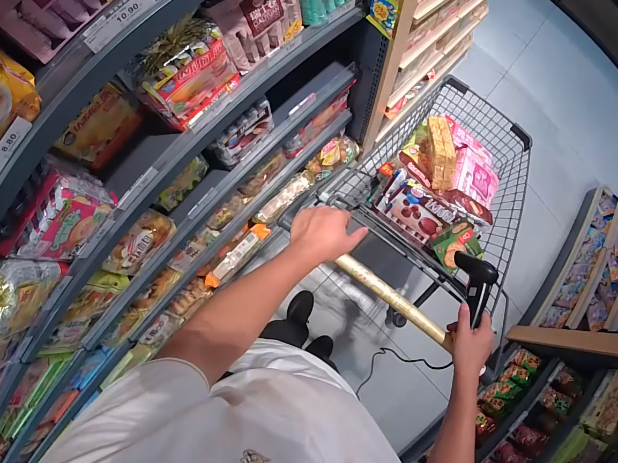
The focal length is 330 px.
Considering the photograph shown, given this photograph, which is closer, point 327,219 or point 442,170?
point 327,219

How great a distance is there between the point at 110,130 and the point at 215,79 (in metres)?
0.224

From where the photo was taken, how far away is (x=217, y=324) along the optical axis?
0.366m

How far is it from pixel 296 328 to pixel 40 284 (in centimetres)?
100.7

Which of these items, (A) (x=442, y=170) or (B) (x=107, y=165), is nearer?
(B) (x=107, y=165)

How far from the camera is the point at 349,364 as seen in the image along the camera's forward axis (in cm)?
138.0

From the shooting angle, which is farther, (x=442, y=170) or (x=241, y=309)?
(x=442, y=170)

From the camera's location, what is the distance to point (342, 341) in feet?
4.587

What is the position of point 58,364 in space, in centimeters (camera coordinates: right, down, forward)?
(-72.2, 36.9, 69.2)

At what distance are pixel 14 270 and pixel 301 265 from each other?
47.5cm

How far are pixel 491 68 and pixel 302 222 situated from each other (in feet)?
6.031

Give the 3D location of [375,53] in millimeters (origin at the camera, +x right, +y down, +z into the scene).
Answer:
(204, -511, 830)

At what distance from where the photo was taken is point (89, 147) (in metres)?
0.514

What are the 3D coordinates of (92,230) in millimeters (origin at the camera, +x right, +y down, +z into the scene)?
(-392, -13, 510)

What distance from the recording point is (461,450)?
1.239ft

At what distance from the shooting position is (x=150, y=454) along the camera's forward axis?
161 mm

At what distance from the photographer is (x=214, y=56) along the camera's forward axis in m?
0.471

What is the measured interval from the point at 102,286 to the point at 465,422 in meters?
0.818

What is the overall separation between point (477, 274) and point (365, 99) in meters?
0.759

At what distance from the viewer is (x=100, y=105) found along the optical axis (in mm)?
462

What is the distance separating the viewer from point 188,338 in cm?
34.1

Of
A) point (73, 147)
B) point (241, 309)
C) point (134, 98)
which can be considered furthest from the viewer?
point (134, 98)

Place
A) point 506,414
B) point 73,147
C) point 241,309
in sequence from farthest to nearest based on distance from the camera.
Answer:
point 506,414
point 73,147
point 241,309
